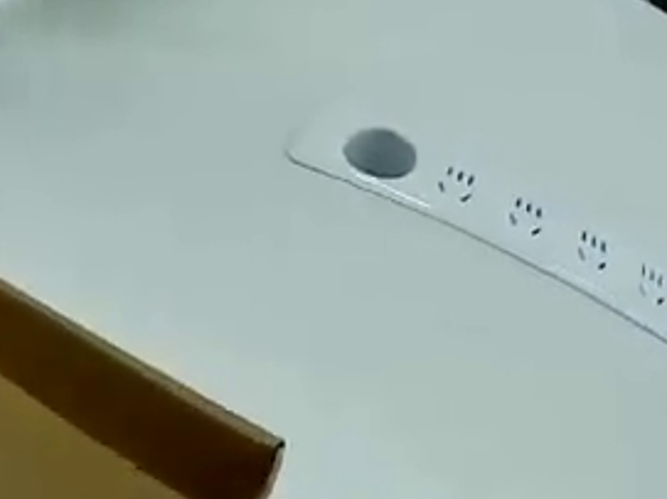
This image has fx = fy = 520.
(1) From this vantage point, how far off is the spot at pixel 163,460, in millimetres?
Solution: approx. 143 mm
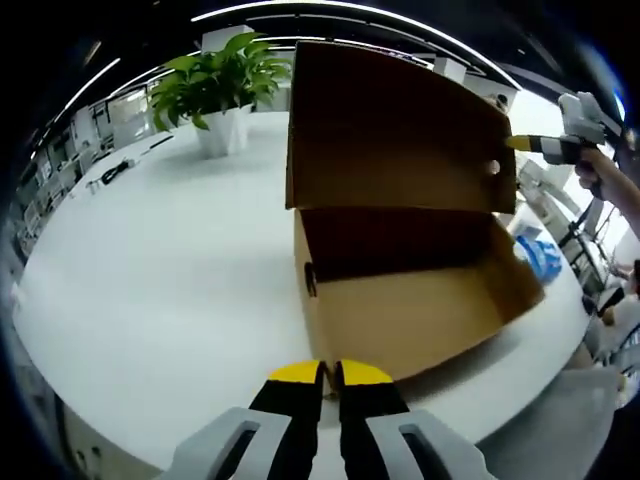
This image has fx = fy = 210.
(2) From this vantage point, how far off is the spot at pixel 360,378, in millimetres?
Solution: approx. 86 mm
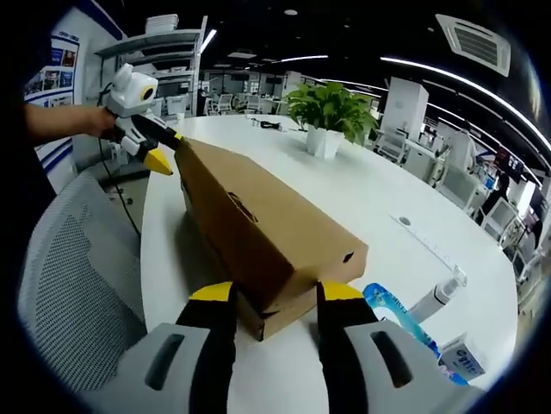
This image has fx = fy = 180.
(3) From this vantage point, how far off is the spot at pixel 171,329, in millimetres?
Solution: approx. 53 mm
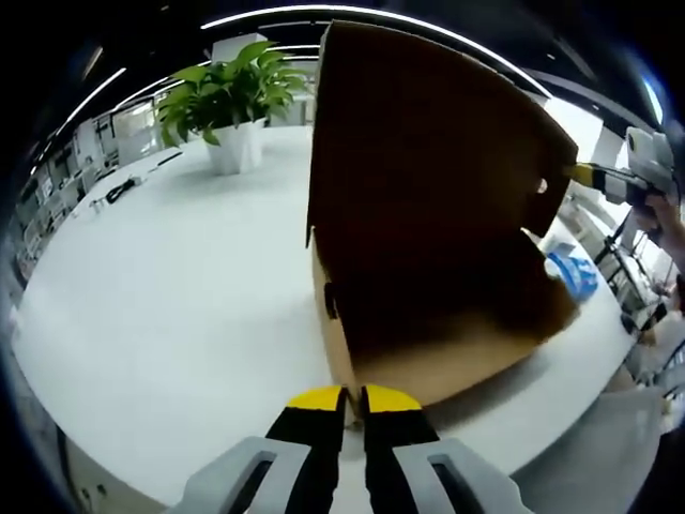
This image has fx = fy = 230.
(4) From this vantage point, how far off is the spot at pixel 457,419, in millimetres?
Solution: approx. 178 mm
